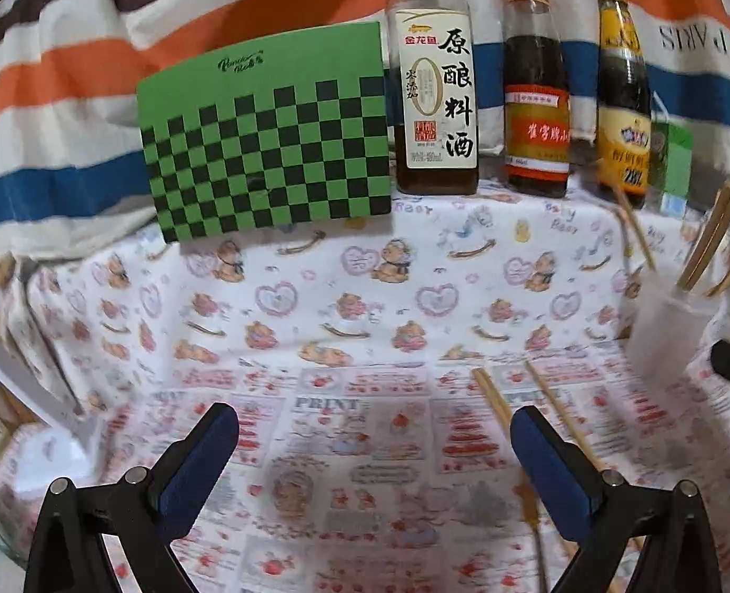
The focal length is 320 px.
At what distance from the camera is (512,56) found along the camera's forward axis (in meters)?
0.206

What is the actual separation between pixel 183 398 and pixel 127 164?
239 millimetres

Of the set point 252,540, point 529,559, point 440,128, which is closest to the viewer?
point 529,559

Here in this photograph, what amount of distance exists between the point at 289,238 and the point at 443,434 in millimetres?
186

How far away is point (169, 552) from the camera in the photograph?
0.141ft

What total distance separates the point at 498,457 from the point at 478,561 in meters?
0.079

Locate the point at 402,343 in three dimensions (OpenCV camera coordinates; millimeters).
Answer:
(34, 42, 287)

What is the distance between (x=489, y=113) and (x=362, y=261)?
184 mm

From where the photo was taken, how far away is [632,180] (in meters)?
0.220

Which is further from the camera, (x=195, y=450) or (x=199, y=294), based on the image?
(x=199, y=294)

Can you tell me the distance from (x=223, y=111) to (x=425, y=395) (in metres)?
0.262

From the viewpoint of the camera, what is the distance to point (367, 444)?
21.5 centimetres

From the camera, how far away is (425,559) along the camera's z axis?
0.133 m

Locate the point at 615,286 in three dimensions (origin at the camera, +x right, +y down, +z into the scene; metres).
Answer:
(0.255, -0.014, 0.258)

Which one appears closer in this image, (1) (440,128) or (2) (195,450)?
(2) (195,450)

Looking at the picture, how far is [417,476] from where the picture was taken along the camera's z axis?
0.186 metres

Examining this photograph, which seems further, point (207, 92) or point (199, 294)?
point (199, 294)

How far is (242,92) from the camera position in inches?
6.52

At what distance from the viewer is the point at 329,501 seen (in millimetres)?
174

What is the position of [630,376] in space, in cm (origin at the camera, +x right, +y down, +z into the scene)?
(26.4, 7.6, 23.3)

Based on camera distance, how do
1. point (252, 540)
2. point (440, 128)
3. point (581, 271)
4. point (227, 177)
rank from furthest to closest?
point (581, 271) → point (440, 128) → point (227, 177) → point (252, 540)

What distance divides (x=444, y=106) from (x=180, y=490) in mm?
275

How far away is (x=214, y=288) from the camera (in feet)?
0.845
